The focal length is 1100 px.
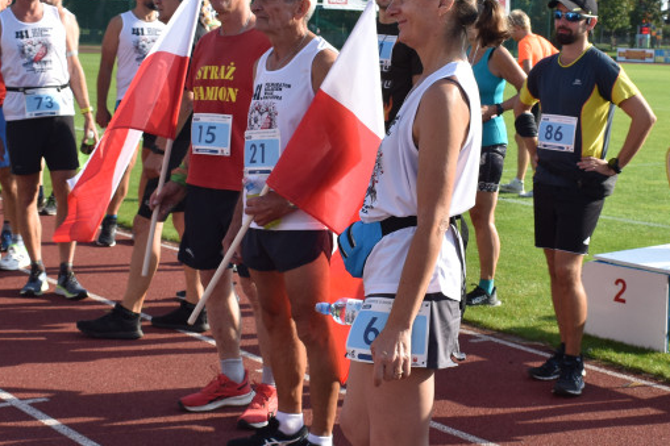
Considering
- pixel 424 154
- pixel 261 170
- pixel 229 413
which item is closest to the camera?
pixel 424 154

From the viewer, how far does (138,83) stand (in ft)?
19.3

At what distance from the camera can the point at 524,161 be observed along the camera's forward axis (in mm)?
15356

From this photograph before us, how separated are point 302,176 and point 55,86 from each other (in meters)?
5.03

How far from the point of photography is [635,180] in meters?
16.2

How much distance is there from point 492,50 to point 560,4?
1.56 meters

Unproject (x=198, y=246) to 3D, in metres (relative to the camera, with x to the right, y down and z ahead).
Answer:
(-0.70, 0.12, 5.69)

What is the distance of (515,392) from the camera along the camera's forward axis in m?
6.37

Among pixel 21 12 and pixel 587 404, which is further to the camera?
pixel 21 12

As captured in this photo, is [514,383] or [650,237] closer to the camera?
[514,383]

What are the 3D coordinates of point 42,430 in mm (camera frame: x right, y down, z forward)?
(-1461, 1042, 5685)

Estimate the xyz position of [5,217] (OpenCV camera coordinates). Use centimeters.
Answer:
(-286, -5, 983)

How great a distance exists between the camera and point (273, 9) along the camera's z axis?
15.8ft

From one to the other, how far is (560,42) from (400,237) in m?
3.49

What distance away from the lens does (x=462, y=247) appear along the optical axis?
143 inches

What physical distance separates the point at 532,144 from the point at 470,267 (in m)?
1.26

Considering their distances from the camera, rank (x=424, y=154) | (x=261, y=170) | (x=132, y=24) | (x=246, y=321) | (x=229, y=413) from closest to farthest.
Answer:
(x=424, y=154) → (x=261, y=170) → (x=229, y=413) → (x=246, y=321) → (x=132, y=24)

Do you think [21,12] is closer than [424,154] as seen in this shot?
No

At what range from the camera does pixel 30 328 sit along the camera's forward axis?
7.71 metres

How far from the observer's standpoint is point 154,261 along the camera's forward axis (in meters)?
7.23

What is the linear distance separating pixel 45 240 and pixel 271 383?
18.3ft

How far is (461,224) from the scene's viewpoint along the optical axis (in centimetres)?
422

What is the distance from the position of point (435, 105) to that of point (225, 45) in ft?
8.38
